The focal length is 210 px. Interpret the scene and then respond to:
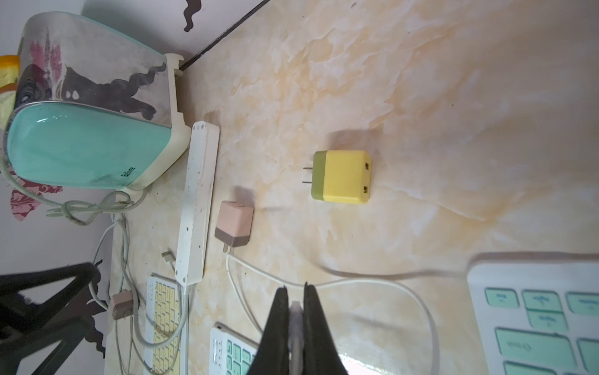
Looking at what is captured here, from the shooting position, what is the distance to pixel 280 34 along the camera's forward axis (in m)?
0.269

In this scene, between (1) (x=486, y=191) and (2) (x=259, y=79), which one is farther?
(2) (x=259, y=79)

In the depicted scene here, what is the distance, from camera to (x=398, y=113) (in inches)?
7.06

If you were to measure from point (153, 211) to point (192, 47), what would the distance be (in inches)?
12.79

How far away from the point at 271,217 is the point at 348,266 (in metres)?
0.102

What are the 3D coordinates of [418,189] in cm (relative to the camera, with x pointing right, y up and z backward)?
(10.0, -0.7, -16.6)

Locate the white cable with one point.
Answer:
(362,282)

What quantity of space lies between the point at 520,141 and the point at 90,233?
87.9 cm

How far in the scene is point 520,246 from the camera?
0.426ft

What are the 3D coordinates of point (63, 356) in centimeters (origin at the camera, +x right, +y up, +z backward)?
(-17.4, -12.6, -16.0)

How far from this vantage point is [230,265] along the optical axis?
29.0 centimetres

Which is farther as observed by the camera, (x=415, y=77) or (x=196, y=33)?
(x=196, y=33)

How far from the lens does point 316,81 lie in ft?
0.759

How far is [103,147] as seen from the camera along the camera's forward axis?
30.9 centimetres

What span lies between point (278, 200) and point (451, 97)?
18.2 centimetres

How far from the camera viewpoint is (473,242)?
0.470 ft

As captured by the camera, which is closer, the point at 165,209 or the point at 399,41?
the point at 399,41

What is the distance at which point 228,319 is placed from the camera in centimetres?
28.2
